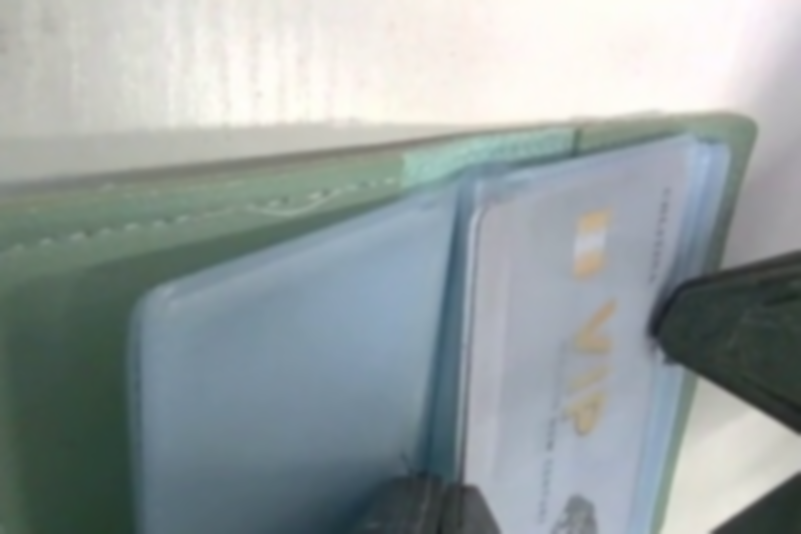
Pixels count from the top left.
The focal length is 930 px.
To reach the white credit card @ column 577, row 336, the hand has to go right.
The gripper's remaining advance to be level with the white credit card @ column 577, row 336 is 2.9 centimeters.
